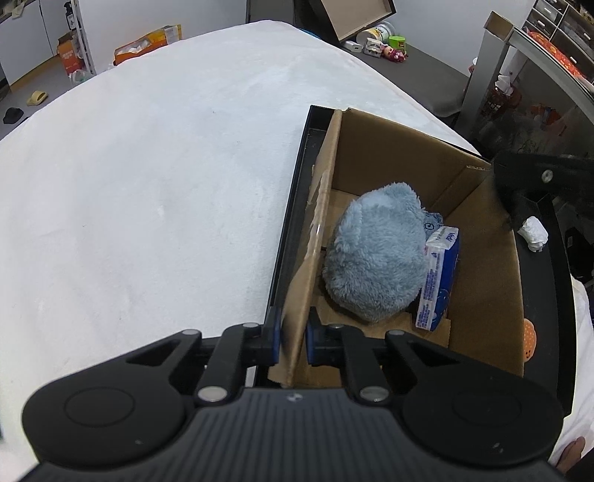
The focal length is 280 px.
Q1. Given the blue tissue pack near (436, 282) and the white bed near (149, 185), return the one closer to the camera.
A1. The blue tissue pack

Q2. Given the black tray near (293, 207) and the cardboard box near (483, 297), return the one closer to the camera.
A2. The cardboard box

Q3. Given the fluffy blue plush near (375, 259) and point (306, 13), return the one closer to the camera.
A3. The fluffy blue plush near (375, 259)

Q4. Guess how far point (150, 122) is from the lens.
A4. About 30.4 centimetres

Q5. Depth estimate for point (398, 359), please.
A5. About 7.8 centimetres

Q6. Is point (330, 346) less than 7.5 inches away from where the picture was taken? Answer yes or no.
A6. Yes

